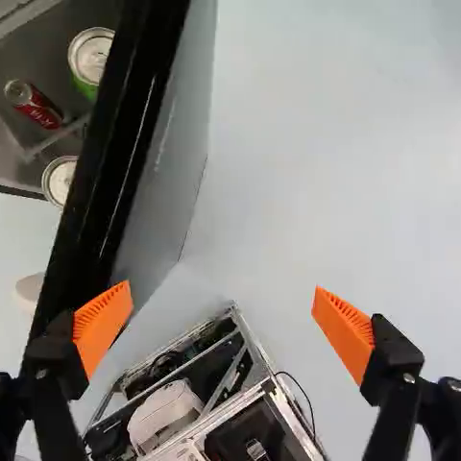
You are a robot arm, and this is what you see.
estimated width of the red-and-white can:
0.05 meters.
